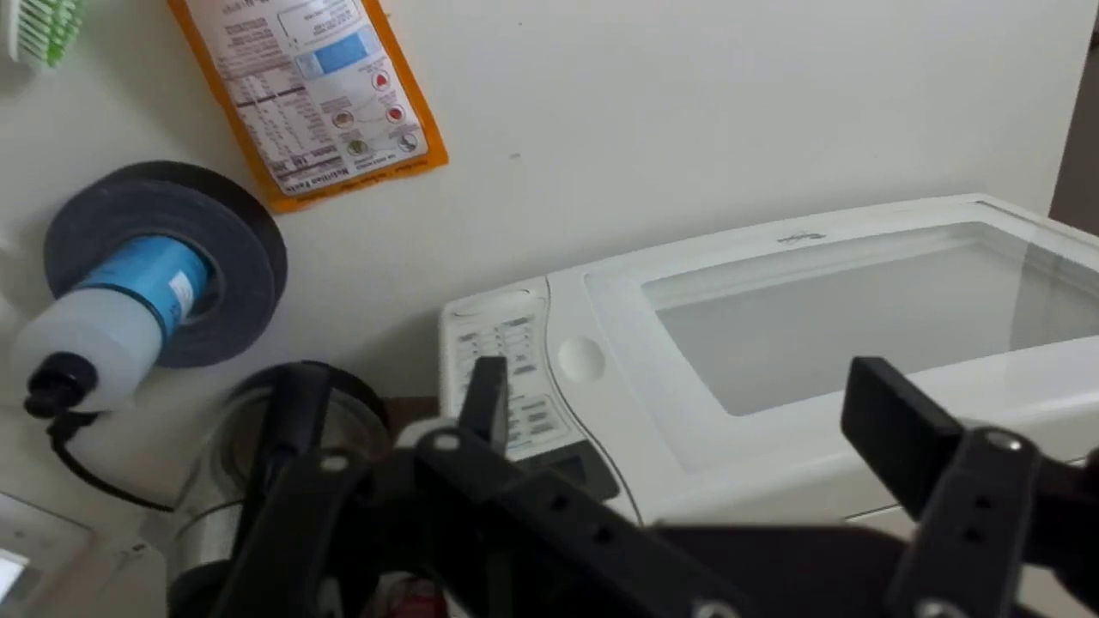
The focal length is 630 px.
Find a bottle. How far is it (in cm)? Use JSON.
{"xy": [86, 348], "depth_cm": 34.7}
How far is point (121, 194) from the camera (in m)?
0.434
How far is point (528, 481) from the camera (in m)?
0.097
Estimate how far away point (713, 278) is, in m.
0.507
